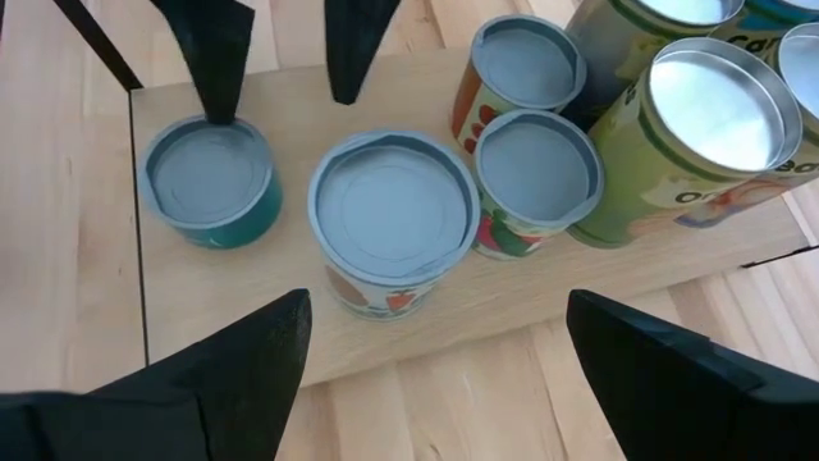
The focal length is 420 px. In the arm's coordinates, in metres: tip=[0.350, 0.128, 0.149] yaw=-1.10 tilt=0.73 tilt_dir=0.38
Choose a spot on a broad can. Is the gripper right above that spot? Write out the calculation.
Broad can: at (388, 219)
Where the gripper would land: (407, 349)
Error right in the image ≈ -0.014 m
Error up in the image ≈ 0.039 m
Image right, in the arm's axes = (cos(yaw), sin(yaw)) = (cos(-1.10), sin(-1.10)) = (0.454, -0.891)
Image up, in the arm's axes = (-sin(yaw), cos(yaw)) = (0.891, 0.454)
Move = error right × image right + error up × image up = -0.014 × (0.454, -0.891) + 0.039 × (0.891, 0.454) = (0.028, 0.030) m
New position = tip + move = (0.350, 0.128) + (0.028, 0.030) = (0.378, 0.158) m
Distance to move = √(0.028² + 0.030²) = 0.041 m
Lined up (within 0.02 m)? 0.041 ≥ 0.02, so no
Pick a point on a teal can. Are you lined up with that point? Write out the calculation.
Teal can: at (210, 182)
Where the gripper would land: (407, 349)
Error right in the image ≈ -0.100 m
Error up in the image ≈ 0.075 m
Image right, in the arm's axes = (cos(yaw), sin(yaw)) = (cos(-1.10), sin(-1.10)) = (0.454, -0.891)
Image up, in the arm's axes = (-sin(yaw), cos(yaw)) = (0.891, 0.454)
Move = error right × image right + error up × image up = -0.100 × (0.454, -0.891) + 0.075 × (0.891, 0.454) = (0.021, 0.123) m
New position = tip + move = (0.350, 0.128) + (0.021, 0.123) = (0.371, 0.251) m
Distance to move = √(0.021² + 0.123²) = 0.125 m
Lined up (within 0.02 m)? 0.125 ≥ 0.02, so no
